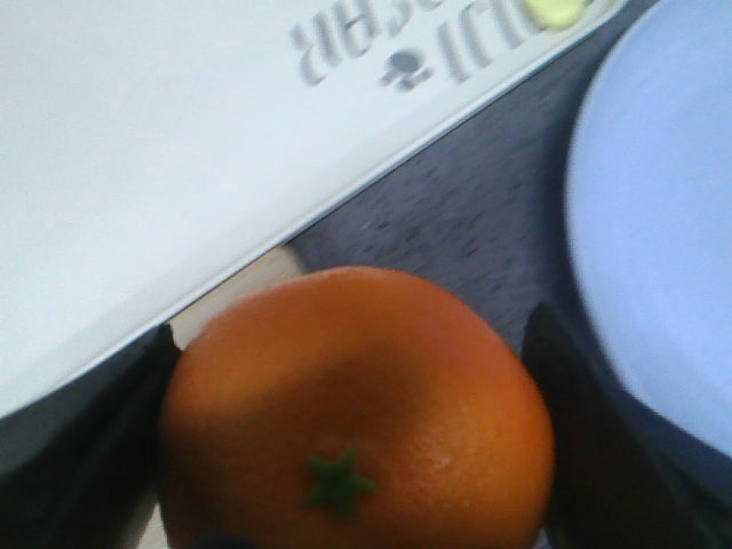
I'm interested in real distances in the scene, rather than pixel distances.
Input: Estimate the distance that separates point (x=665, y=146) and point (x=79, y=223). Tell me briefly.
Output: ~9.3 in
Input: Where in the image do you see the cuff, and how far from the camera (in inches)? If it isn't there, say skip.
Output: skip
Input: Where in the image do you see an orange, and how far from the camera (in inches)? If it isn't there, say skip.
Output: (x=356, y=412), 3.2 in
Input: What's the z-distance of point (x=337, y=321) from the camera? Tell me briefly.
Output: Roughly 3.5 in.
